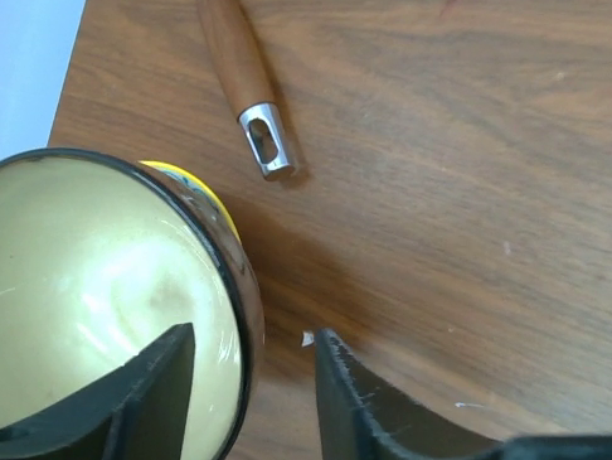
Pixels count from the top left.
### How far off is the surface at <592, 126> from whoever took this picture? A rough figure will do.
It's about 0.22 metres away.

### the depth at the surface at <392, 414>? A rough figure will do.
It's 0.08 metres away.

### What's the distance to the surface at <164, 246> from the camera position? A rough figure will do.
0.20 metres.

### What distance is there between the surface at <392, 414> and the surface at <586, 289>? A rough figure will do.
0.17 metres

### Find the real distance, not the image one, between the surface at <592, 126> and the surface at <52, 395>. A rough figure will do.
0.25 metres or so.

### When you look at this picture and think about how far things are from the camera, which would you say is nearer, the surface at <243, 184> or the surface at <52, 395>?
It looks like the surface at <52, 395> is nearer.

